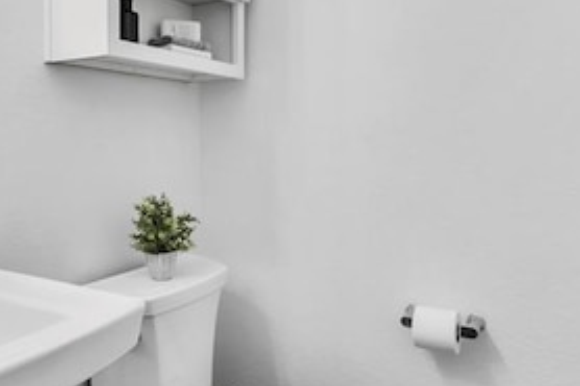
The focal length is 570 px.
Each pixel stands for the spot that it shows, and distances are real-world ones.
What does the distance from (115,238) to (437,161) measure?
0.88 m

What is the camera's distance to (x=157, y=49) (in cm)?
136

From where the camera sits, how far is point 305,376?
1.78 m

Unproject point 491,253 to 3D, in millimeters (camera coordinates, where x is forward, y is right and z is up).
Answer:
(1543, 491, -143)

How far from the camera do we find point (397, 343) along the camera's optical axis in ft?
5.45

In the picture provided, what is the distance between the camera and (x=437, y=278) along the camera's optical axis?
1.60 m

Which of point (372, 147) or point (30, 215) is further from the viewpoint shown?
point (372, 147)

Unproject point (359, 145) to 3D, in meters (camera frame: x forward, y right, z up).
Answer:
(1.65, 0.19, 0.14)

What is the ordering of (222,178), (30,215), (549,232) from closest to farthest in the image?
(30,215), (549,232), (222,178)

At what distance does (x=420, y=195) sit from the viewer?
1598 millimetres

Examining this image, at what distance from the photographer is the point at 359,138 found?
64.7 inches

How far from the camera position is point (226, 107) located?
1.80 metres

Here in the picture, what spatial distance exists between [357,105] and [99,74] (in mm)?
723

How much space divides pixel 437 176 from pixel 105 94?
2.96ft

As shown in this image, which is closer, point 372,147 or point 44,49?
point 44,49

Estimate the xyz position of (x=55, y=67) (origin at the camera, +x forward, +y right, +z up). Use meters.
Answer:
(1.28, -0.57, 0.30)

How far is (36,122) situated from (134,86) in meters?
0.35

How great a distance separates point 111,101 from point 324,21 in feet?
2.16

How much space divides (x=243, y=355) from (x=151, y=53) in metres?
1.02

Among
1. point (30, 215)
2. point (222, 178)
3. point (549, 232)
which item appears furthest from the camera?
point (222, 178)

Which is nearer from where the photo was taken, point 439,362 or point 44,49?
point 44,49

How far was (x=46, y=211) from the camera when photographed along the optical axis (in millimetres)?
1291

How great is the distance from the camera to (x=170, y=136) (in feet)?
5.59
